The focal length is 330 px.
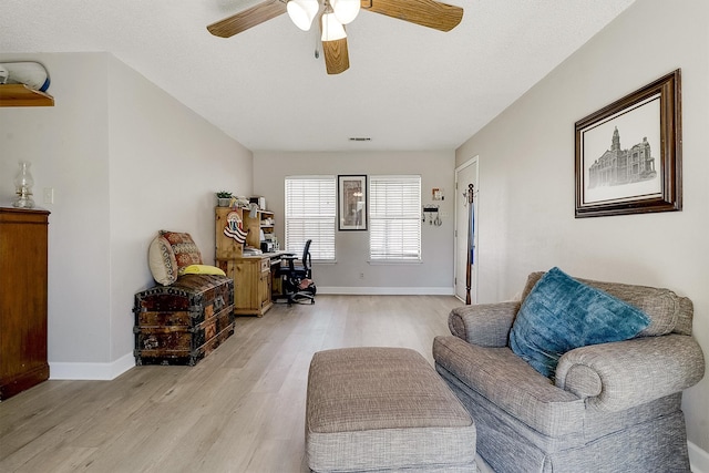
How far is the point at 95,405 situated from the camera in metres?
2.22

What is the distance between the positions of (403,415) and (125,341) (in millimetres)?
2643

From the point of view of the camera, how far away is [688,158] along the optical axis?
169cm

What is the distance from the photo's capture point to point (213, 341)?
323 centimetres

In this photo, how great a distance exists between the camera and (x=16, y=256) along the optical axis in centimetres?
238

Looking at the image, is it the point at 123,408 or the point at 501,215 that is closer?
the point at 123,408

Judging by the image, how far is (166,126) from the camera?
3.42 m

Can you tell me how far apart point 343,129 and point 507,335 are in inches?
140

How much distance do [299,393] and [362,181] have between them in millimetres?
4282

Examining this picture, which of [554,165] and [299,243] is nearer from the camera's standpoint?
[554,165]

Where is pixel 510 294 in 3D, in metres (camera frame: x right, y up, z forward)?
(1.75, -0.65, 3.76)

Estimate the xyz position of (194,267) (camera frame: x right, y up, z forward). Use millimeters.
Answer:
(-1648, -319, 3447)

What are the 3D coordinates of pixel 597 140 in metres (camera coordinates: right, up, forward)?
(1.71, 0.68, 2.35)

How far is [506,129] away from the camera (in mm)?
3867

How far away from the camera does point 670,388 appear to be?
1.35m

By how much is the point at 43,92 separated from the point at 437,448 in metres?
3.60

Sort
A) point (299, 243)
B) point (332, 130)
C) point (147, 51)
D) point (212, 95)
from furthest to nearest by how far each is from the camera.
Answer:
point (299, 243)
point (332, 130)
point (212, 95)
point (147, 51)

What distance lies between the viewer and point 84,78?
8.68 ft

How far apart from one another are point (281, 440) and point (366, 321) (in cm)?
247

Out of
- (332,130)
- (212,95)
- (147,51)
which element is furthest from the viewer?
(332,130)

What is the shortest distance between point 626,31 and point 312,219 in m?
4.85

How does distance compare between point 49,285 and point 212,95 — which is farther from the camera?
point 212,95

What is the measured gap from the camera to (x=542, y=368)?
163 centimetres
